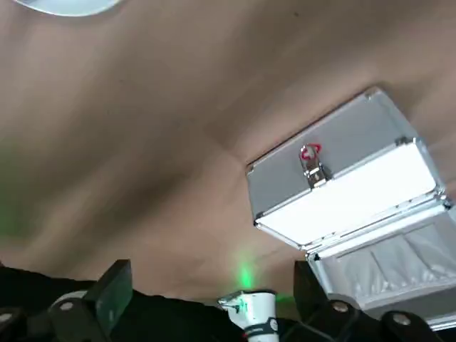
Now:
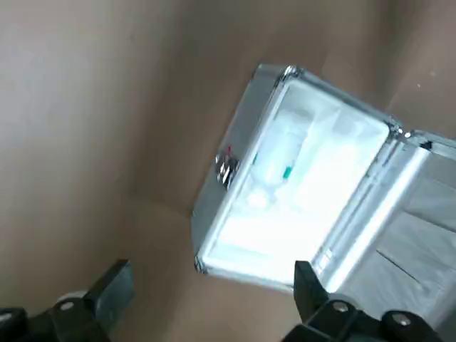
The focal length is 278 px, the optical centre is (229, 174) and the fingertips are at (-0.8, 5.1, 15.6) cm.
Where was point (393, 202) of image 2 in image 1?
[399, 227]
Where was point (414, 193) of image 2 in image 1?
[416, 229]
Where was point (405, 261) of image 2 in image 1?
[384, 265]
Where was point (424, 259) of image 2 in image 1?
[398, 271]
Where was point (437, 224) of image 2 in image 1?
[419, 256]
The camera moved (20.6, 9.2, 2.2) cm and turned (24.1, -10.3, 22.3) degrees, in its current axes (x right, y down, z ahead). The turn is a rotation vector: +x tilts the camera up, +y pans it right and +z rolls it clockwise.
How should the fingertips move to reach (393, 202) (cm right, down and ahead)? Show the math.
Same point in image 1: (399, 227)
Lens distortion: small
With the camera's turn undone = (399, 227) rotated by (-24.1, 10.3, -22.3) degrees = (546, 275)
Shift in x = 546 − 393 = 153 px
Pixels from centre = 546 − 229 = 317 px
Depth = (focal length × move right − pixels from centre × move ahead) ÷ shift = (278 × 20.6 − 317 × 2.2) ÷ 153 = (5726.8 − 697.4) ÷ 153 = 5029.4 ÷ 153 = 32.9 cm
Right of the camera ≈ 19.7 cm
Down from the camera ≈ 3.3 cm
From the fingertips = (right, down, depth) − fingertips = (19.7, 3.3, 32.9) − (-0.8, 5.1, 15.6) = (20.5, -1.8, 17.3) cm
Would the fingertips close on that exact spot? no
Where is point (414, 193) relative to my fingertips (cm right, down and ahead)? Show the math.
Same point in image 1: (416, 229)
Lens distortion: small
With the camera's turn undone = (416, 229) rotated by (-24.1, 10.3, -22.3) degrees = (571, 269)
Shift in x = 571 − 414 = 157 px
Pixels from centre = 571 − 229 = 342 px
Depth = (focal length × move right − pixels from centre × move ahead) ÷ shift = (278 × 20.6 − 342 × 2.2) ÷ 157 = (5726.8 − 752.4) ÷ 157 = 4974.4 ÷ 157 = 31.7 cm
Right of the camera ≈ 21.4 cm
Down from the camera ≈ 2.1 cm
From the fingertips = (right, down, depth) − fingertips = (21.4, 2.1, 31.7) − (-0.8, 5.1, 15.6) = (22.2, -3.0, 16.1) cm
Would the fingertips close on that exact spot? no
